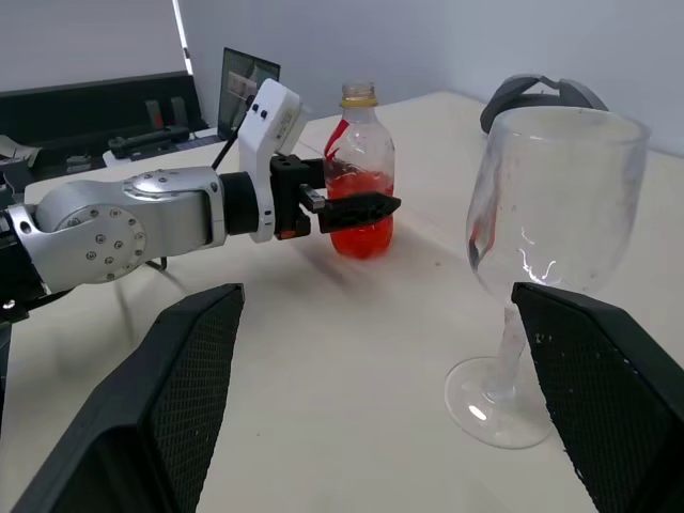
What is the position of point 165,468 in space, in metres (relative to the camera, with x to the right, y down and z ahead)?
(-0.025, 0.031, 0.061)

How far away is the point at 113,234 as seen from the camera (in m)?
0.268

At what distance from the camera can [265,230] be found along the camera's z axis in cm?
33.0

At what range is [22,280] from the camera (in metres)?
0.253

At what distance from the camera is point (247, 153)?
0.319m

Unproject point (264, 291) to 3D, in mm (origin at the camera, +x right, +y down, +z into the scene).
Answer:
(-64, 29, 368)

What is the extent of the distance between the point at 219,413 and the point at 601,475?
70mm

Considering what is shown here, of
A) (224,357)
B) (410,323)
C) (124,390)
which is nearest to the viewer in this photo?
(124,390)

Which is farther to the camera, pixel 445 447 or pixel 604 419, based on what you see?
pixel 445 447

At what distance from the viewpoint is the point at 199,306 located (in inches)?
3.15

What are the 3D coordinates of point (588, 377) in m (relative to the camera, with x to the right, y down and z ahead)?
(0.045, 0.021, 0.075)

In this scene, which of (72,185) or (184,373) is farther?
(72,185)

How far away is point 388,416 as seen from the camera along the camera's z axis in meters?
0.262

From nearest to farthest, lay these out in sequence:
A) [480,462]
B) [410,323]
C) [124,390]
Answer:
[124,390], [480,462], [410,323]

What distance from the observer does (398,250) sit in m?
0.412

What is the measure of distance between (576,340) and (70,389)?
0.322 metres

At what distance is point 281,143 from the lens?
0.314 metres

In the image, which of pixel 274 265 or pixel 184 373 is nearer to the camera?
pixel 184 373

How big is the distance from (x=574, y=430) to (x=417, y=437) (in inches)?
7.31

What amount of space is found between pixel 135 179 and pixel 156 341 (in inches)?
10.18

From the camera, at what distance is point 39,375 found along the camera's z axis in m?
0.300

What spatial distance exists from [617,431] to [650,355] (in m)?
0.013

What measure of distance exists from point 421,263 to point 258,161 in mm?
178
